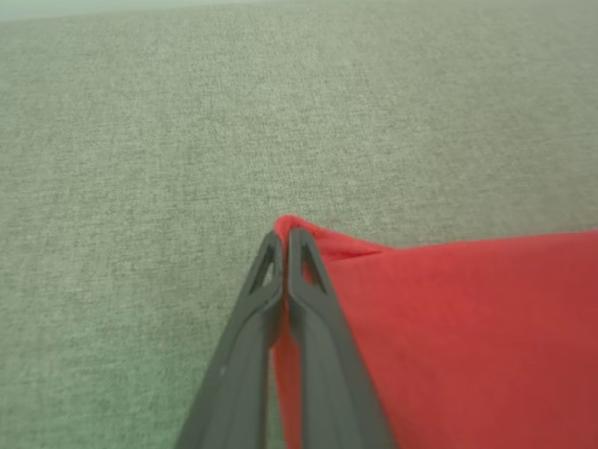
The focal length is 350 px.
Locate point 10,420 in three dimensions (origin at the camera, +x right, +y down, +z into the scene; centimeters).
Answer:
(-8.0, 5.5, 8.8)

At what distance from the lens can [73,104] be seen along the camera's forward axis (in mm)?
146

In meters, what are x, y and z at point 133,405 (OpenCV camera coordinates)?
(-0.046, 0.051, 0.093)

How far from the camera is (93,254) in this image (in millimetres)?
112

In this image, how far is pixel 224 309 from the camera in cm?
10.7

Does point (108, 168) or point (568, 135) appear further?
point (568, 135)

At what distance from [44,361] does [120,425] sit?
0.030m

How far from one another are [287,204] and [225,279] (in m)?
0.035

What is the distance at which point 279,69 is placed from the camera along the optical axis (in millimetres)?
163

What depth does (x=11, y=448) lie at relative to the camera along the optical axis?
8.6 centimetres

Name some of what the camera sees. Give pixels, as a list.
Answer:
- red hem [286, 223]

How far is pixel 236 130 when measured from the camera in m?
0.142

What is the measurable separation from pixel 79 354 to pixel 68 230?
4.3 centimetres

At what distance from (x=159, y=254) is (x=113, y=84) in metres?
0.092

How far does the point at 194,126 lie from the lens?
142 mm

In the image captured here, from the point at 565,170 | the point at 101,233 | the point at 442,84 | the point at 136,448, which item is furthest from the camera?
the point at 442,84

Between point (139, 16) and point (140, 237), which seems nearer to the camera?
point (140, 237)

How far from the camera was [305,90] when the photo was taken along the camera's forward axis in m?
0.156
